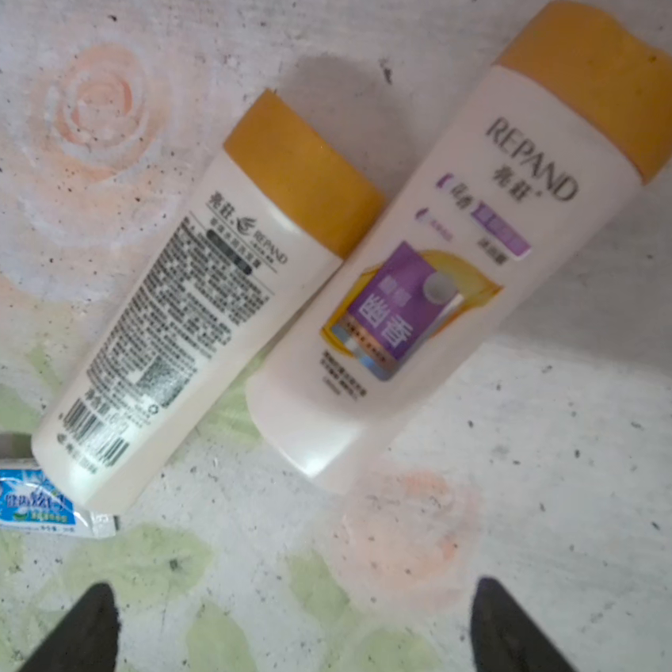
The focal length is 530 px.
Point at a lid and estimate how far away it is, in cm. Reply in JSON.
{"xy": [619, 82], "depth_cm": 11.1}
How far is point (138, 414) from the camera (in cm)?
14.5
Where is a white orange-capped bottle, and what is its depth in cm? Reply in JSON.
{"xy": [582, 111], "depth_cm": 11.2}
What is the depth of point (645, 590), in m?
0.146
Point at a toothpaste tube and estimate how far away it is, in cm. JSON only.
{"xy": [6, 494], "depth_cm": 18.0}
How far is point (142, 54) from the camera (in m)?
0.158
